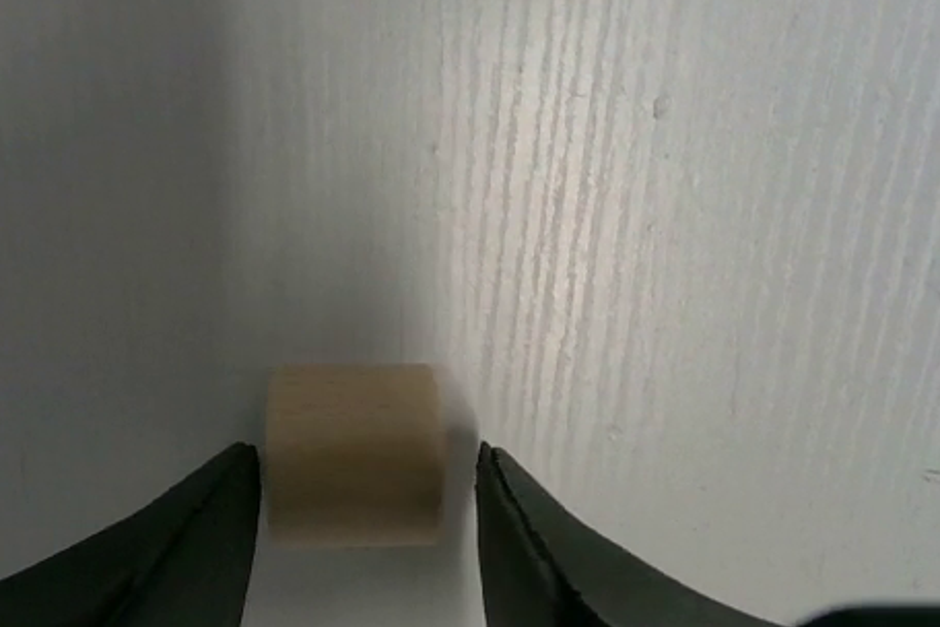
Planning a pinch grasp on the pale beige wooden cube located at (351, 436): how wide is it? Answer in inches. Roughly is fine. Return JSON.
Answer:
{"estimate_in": 1}
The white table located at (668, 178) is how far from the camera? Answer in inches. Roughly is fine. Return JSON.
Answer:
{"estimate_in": 6}
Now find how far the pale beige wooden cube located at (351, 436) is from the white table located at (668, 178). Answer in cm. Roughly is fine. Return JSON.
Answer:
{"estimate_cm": 7}
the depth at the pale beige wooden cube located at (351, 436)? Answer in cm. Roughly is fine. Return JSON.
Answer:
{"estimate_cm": 13}
